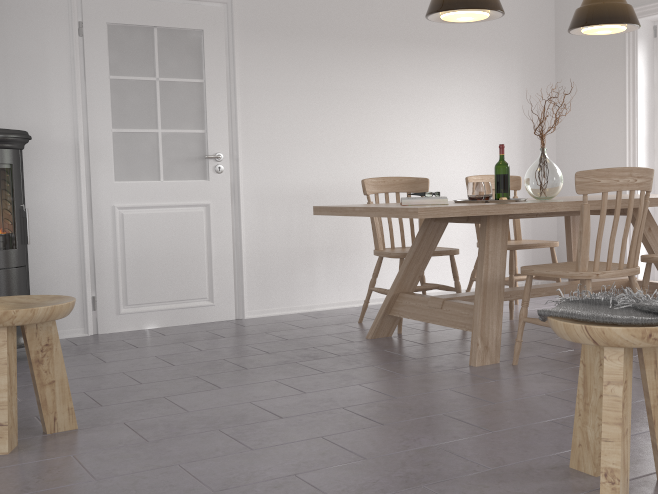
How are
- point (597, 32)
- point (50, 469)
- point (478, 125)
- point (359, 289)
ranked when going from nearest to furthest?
point (50, 469) → point (597, 32) → point (359, 289) → point (478, 125)

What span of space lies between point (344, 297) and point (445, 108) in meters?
1.61

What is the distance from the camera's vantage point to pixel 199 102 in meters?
5.67

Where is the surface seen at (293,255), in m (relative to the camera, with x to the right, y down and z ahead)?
(-0.24, 0.06, 6.00)

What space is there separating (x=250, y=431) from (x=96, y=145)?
2.78 meters

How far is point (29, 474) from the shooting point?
108 inches

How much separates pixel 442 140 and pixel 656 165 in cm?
160

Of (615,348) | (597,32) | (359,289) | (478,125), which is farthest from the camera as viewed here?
(478,125)

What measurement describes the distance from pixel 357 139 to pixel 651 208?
7.42ft

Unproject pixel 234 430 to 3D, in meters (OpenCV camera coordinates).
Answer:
(-0.33, 0.65, 3.16)

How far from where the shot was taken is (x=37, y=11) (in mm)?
5160

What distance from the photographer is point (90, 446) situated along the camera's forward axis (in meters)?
3.03

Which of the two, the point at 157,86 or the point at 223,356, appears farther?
the point at 157,86

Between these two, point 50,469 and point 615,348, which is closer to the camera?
point 615,348

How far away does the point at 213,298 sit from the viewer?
5740 millimetres

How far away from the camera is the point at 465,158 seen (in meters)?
6.65

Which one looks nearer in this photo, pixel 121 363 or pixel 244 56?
pixel 121 363

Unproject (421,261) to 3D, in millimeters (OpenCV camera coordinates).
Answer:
(511, 80, 4871)

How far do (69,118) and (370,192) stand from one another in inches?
71.6

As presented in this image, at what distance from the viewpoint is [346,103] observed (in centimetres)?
614

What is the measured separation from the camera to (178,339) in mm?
5125

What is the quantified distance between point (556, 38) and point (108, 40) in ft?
11.6

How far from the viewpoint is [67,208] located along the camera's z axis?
529 centimetres
